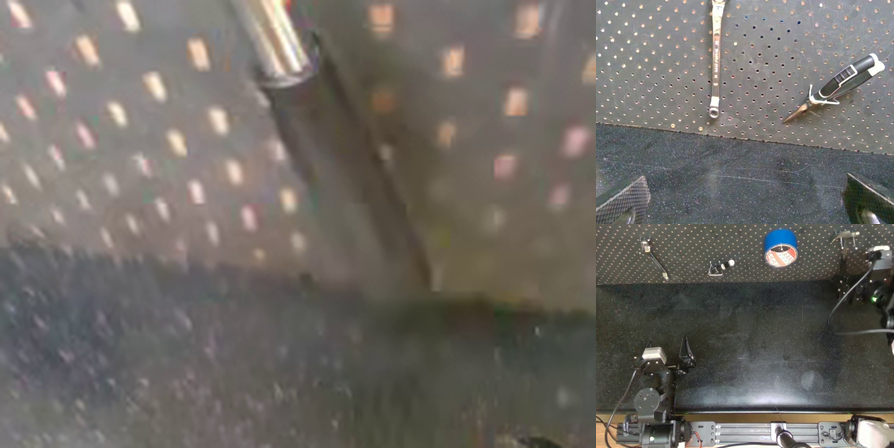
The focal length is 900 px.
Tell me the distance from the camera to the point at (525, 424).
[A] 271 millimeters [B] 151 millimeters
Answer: A
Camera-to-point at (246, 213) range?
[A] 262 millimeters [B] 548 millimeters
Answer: A
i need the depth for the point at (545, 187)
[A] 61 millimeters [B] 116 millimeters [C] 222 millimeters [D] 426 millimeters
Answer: C
